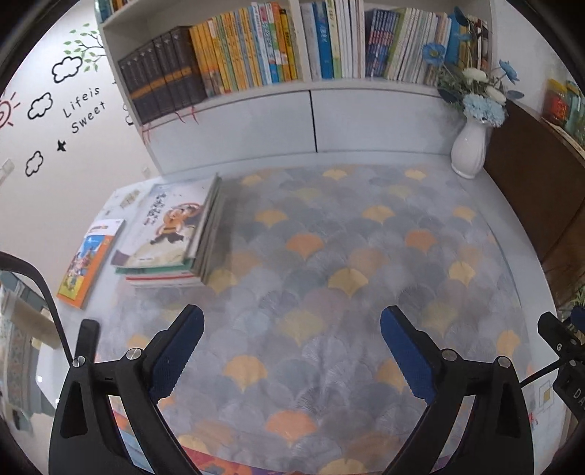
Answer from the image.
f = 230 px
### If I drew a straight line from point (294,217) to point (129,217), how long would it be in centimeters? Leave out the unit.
47.1

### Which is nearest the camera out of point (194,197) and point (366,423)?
point (366,423)

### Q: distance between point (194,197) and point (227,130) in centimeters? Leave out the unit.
24.2

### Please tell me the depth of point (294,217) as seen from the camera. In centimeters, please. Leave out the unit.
39.6

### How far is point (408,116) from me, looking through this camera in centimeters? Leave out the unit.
43.0

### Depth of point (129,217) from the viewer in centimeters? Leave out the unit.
51.3

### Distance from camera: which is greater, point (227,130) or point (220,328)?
point (227,130)

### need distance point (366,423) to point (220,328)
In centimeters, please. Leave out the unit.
22.6

